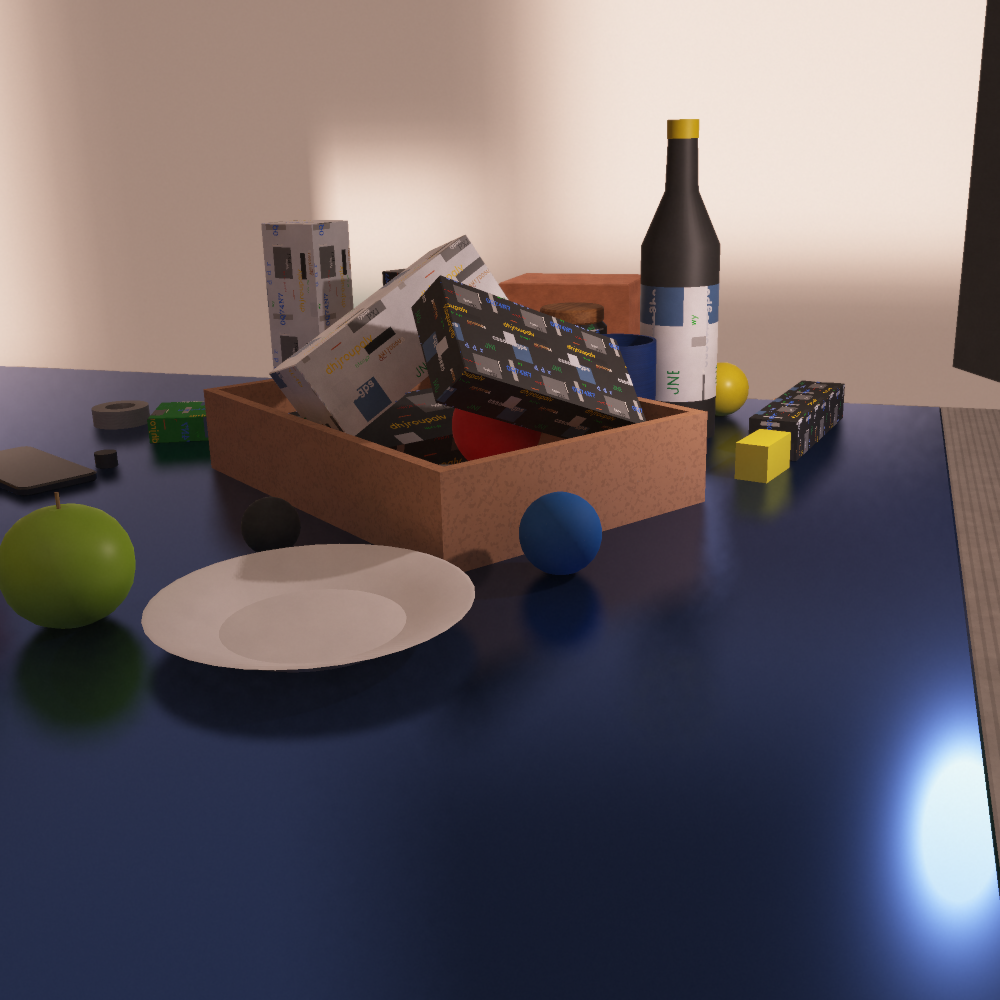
How far is the box seen at (305, 280) from where the picture was taken (cm)? Answer in JSON. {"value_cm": 134.4}
what depth is pixel (474, 971) at
Use cm. Answer in JSON. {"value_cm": 40.7}
Which one is less deep in the scene, the block seen at (762, 455) or pixel (593, 631)? Answer in JSON. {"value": "pixel (593, 631)"}
Tell me if the bottle seen at (682, 281) is nearer to the camera than 200 centimeters. Answer in JSON. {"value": true}
Could you check if the plate seen at (308, 607) is closer to the camera than 100 centimeters? Answer in JSON. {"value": true}
